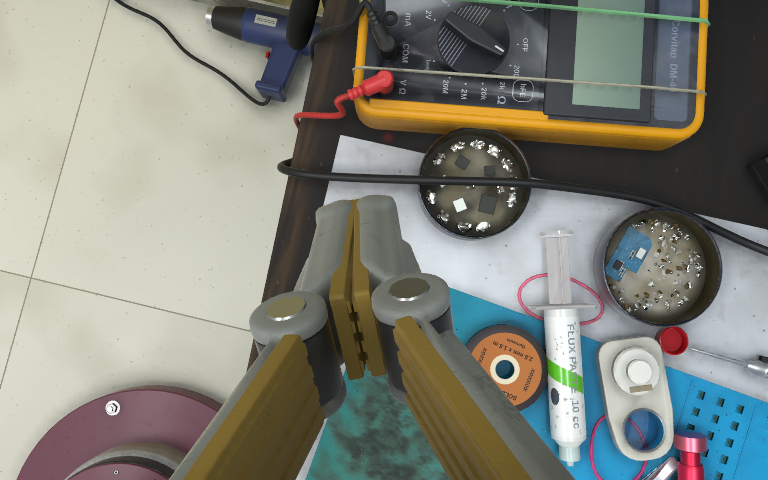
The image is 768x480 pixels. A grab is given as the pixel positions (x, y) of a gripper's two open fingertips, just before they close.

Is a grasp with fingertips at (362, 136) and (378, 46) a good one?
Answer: No

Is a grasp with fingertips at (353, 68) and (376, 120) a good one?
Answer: Yes

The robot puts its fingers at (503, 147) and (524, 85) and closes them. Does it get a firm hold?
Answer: No

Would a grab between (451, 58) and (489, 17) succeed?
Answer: Yes

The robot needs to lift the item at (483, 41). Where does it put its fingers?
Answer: [[457, 64], [490, 15]]

